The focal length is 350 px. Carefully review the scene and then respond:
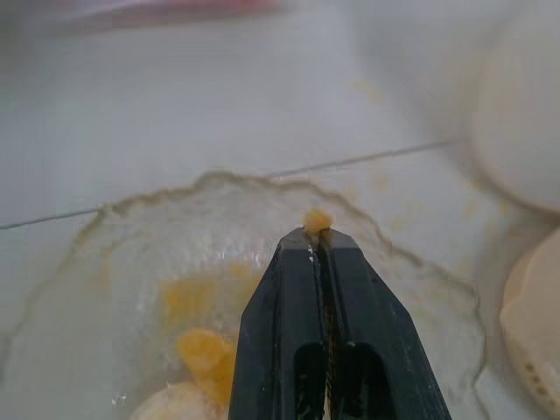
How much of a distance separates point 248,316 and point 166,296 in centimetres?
12.8

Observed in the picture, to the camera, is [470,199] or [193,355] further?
[470,199]

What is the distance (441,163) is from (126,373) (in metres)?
0.229

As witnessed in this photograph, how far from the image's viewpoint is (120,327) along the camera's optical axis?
17.2 cm

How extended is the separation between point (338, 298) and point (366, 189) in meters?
0.162

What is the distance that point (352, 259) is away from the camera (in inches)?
2.95

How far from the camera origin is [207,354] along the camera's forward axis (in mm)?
160

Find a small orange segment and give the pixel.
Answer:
(318, 218)

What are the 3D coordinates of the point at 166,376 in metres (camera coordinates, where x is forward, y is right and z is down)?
(0.169, -0.056, 0.083)

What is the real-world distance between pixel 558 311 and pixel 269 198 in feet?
0.536

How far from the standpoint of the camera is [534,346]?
0.565 ft

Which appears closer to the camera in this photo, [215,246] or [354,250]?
[354,250]

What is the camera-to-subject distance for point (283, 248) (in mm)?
80

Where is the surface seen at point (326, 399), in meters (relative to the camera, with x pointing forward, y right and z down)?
(0.067, 0.009, 0.037)

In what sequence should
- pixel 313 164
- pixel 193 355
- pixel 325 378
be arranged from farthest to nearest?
1. pixel 313 164
2. pixel 193 355
3. pixel 325 378

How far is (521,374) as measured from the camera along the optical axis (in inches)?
7.04

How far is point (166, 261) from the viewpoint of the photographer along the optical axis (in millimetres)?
186

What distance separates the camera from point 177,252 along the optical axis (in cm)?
18.9
